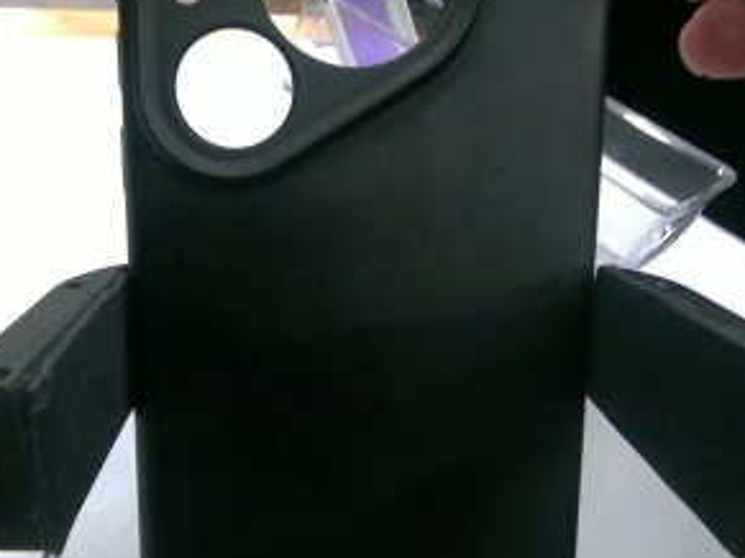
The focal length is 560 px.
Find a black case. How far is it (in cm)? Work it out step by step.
Position in the image: (359, 254)
Edges: (129, 289), (590, 289)
Apparent size = 590 - 129 = 461 px
Real size ≈ 7.3 cm
Depth = focal length * real size / apparent size = 560 * 7.3 / 461 = 8.9 cm
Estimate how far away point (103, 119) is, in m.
0.31
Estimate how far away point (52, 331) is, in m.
0.07
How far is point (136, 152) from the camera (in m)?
0.09
